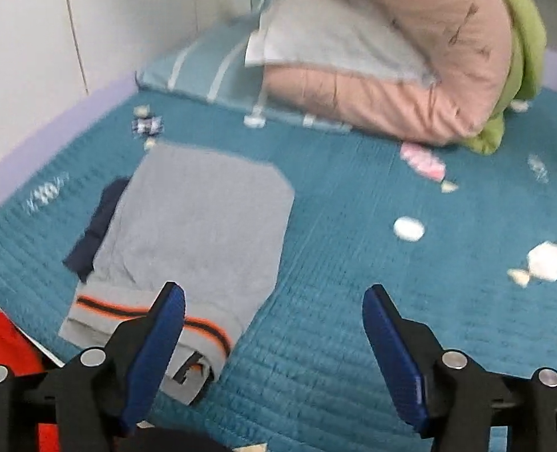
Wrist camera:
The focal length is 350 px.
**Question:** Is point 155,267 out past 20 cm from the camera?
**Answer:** Yep

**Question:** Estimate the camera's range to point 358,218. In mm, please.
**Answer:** About 490 mm from the camera.

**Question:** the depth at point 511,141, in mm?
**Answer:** About 643 mm.

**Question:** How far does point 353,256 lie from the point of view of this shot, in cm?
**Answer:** It's roughly 44.1 cm from the lens.

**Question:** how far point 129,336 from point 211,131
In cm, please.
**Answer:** The distance is about 60.7 cm.

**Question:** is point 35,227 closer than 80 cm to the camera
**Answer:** Yep

